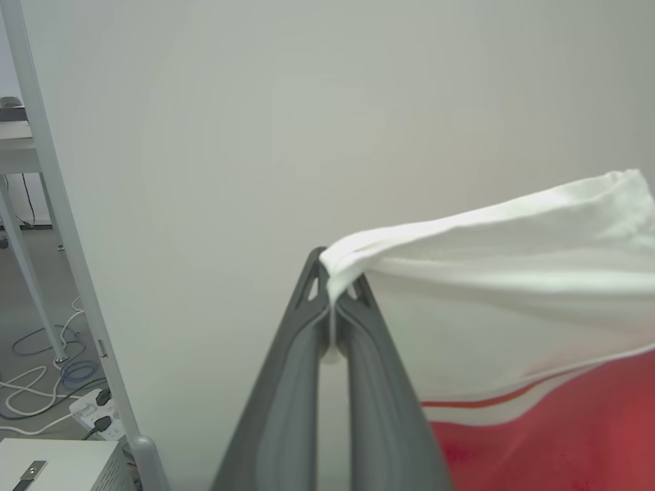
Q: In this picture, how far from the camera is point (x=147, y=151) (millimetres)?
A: 328
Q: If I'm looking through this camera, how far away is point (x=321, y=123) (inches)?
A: 12.7
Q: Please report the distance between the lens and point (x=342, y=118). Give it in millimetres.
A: 323
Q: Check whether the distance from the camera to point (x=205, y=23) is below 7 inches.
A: no
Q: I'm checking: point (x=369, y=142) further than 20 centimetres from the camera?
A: yes
